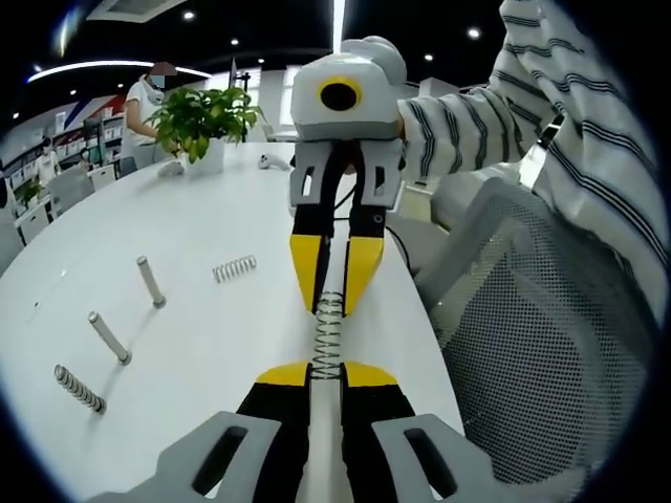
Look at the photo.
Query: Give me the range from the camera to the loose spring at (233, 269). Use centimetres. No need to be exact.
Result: 25
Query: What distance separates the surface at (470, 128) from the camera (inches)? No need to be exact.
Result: 8
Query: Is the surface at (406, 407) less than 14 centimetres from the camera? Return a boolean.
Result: True
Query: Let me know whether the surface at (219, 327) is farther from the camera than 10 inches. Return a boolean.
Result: False
